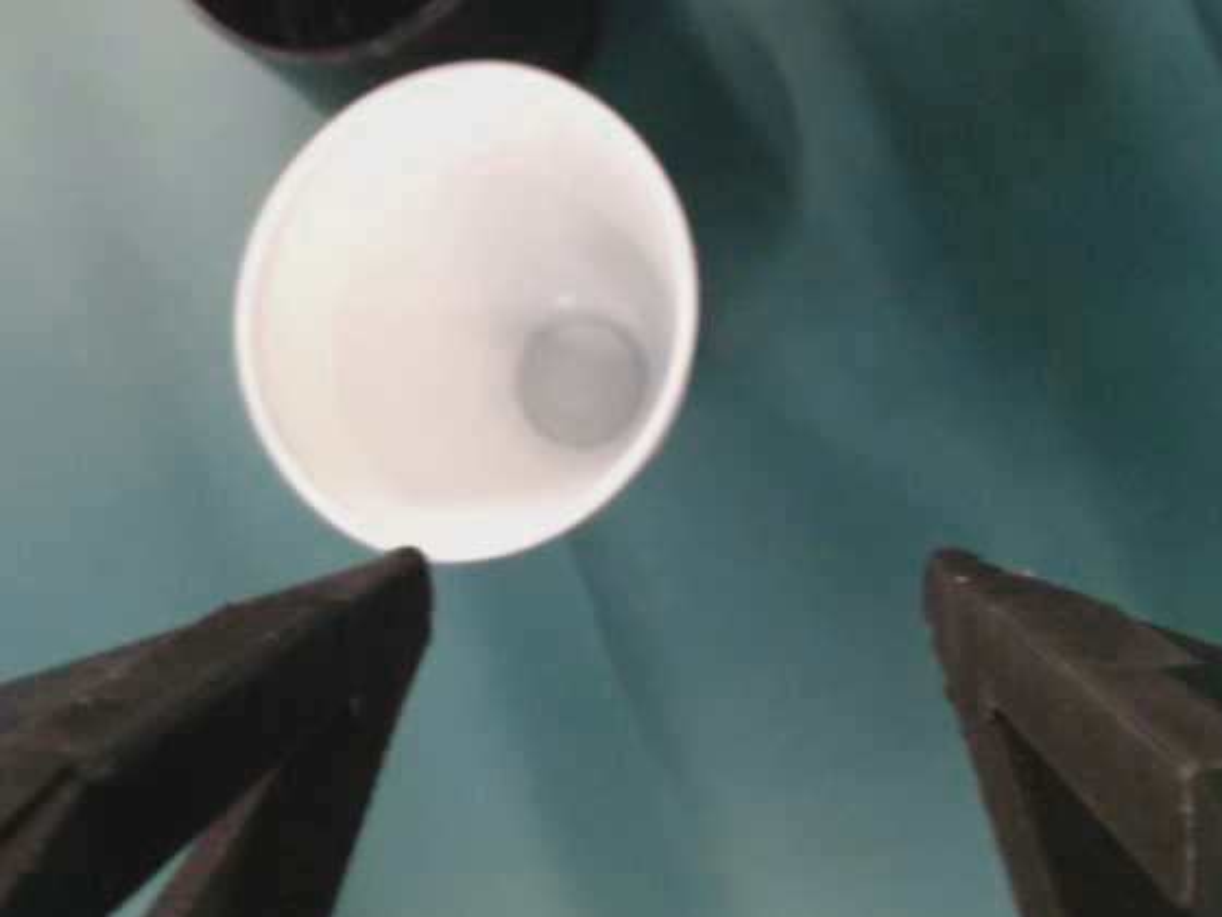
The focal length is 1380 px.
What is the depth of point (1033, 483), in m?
0.283
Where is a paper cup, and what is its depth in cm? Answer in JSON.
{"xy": [463, 306], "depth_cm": 27.9}
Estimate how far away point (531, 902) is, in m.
0.297
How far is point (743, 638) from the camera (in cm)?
29.1
